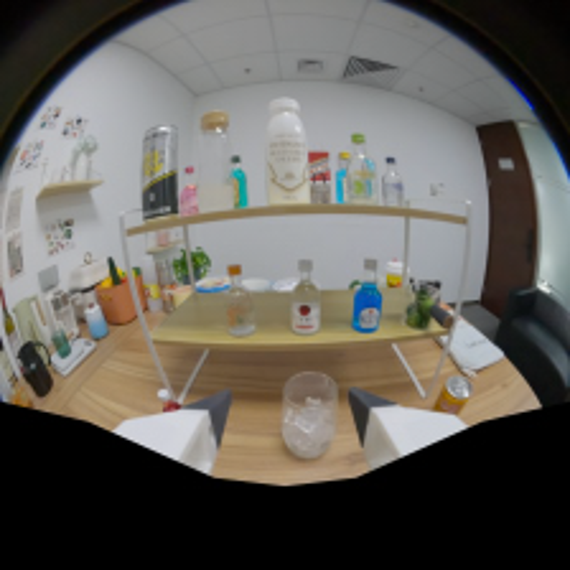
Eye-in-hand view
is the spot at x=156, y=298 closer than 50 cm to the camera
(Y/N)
N
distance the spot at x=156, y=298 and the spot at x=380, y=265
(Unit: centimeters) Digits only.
198.5
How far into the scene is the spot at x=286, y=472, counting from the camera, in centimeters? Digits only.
22.8
